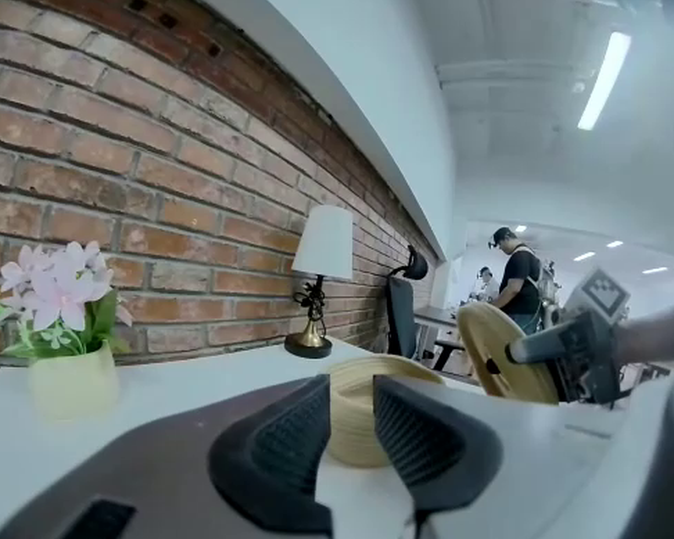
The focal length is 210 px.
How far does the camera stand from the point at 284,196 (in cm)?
53.4

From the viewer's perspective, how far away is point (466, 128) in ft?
7.141

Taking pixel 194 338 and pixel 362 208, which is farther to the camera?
pixel 362 208

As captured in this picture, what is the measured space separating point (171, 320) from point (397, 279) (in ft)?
3.318

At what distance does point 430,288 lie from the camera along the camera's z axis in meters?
2.697

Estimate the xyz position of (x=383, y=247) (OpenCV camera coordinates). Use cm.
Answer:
(25.4, -12.2, 112.3)

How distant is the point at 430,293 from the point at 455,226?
1.038 metres

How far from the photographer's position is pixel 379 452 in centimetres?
19.1

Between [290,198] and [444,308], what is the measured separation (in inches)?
114.60

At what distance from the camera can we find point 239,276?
457 millimetres

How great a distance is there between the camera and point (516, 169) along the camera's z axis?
227.4 centimetres

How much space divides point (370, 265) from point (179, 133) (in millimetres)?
884

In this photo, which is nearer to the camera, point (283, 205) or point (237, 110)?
point (237, 110)

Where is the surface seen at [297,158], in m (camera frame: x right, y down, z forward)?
(-0.112, -0.310, 0.543)

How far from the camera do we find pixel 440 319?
5.388 ft

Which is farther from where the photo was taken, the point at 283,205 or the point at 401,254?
the point at 401,254

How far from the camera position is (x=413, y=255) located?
105.6cm

